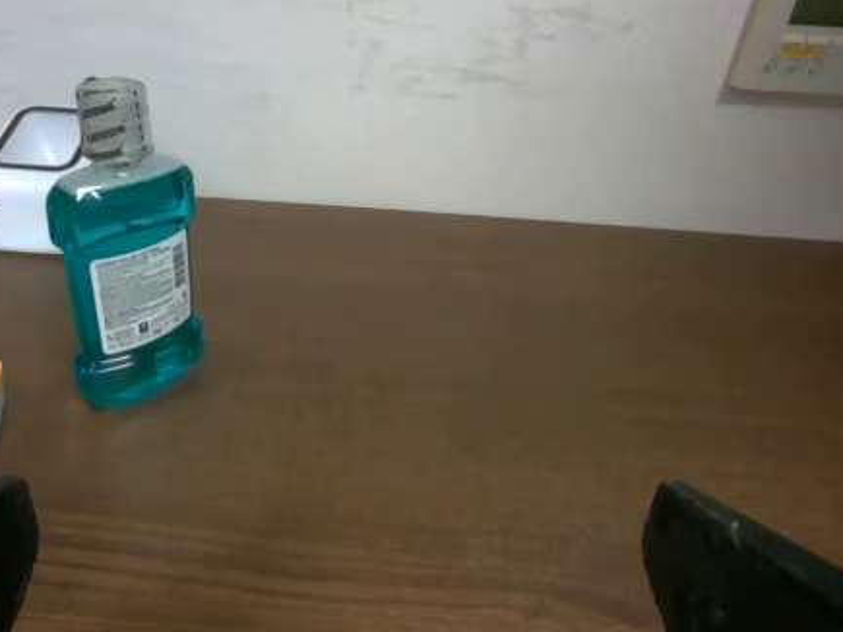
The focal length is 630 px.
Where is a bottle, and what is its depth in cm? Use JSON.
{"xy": [121, 204], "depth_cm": 30.5}
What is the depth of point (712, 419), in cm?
37.8
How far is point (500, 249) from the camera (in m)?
0.569
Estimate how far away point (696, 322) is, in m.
0.480
